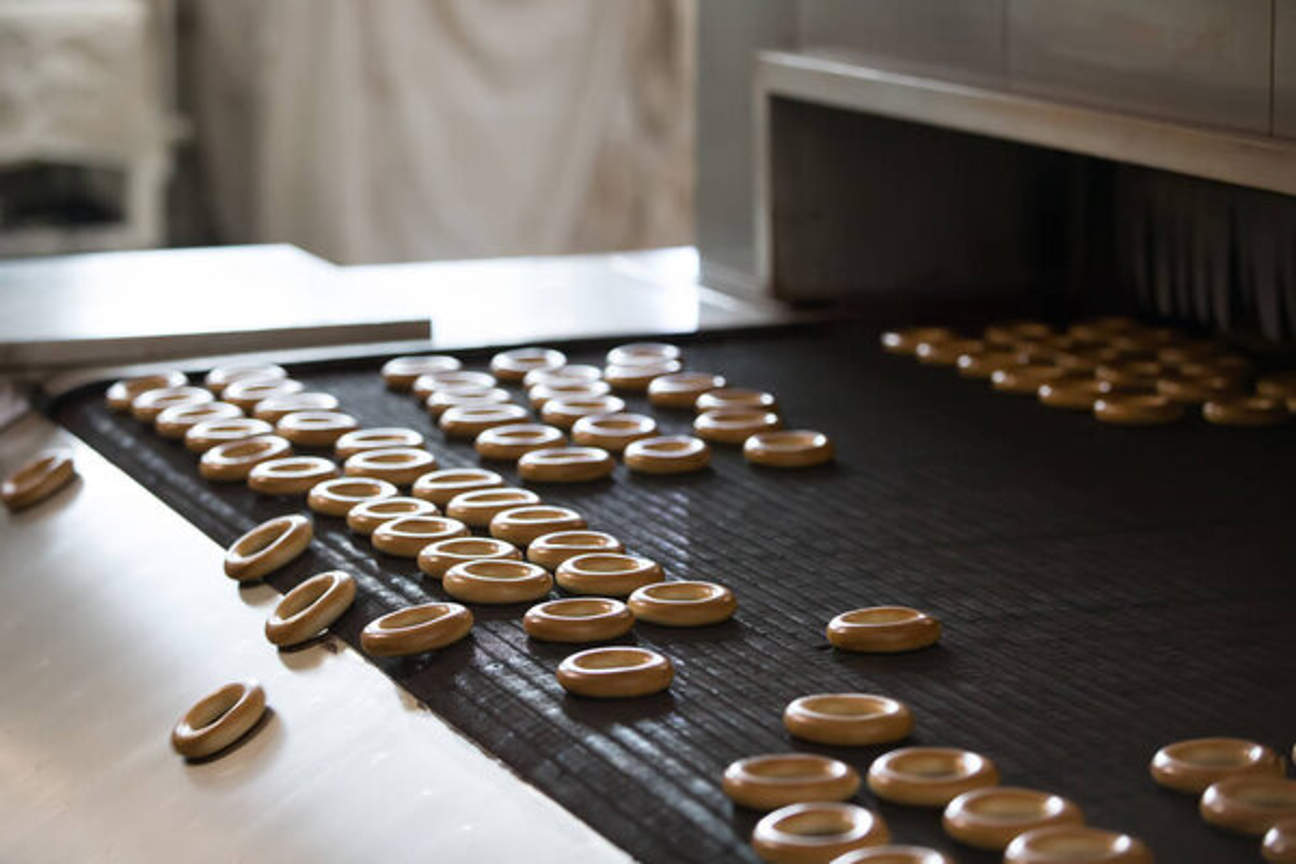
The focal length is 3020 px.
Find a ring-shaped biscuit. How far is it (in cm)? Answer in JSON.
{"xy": [1005, 815], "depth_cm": 141.9}
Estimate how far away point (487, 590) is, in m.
1.718
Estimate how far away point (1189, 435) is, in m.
2.117
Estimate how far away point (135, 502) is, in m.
1.991
